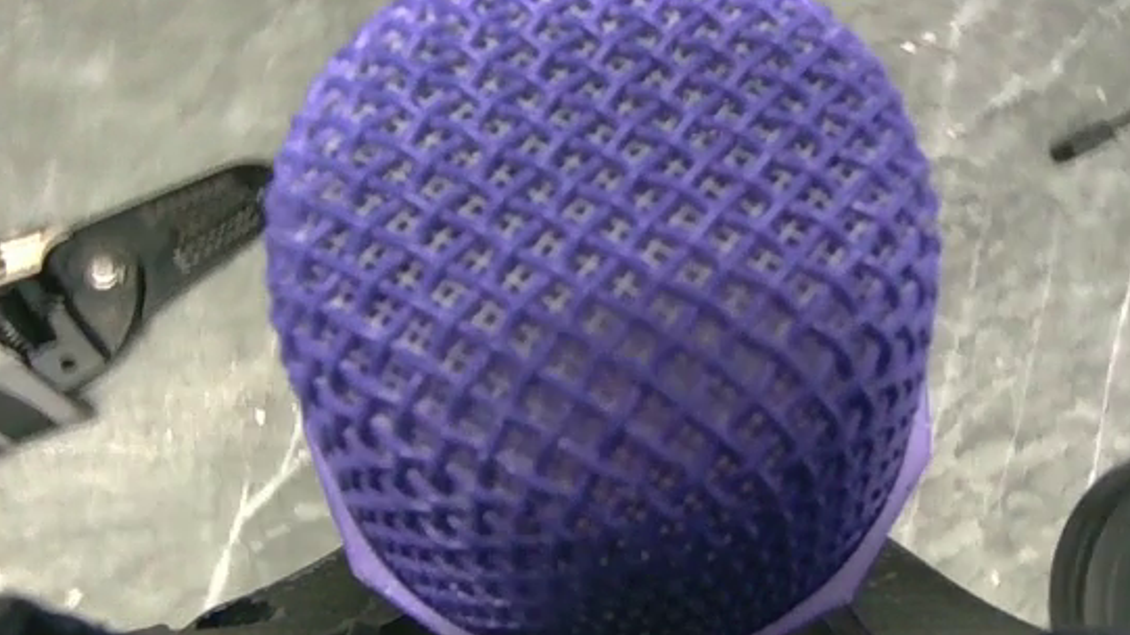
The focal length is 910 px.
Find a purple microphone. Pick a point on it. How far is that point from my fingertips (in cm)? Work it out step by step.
Where the fingertips would meet: pixel (652, 452), depth: about 14.9 cm
Purple microphone: pixel (602, 203), depth: about 6.8 cm
Forward = object depth - fingertip depth = 6.8 - 14.9 = -8.1 cm
Right of the fingertips: about 0.0 cm
Down from the fingertips: about -2.8 cm
Distance = sqrt(forward^2 + right^2 + down^2) = sqrt((-8.1)^2 + 0.0^2 + (-2.8)^2) = 8.6 cm
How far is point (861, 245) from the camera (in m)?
0.068
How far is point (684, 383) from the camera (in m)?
0.066
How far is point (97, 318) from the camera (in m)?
0.228
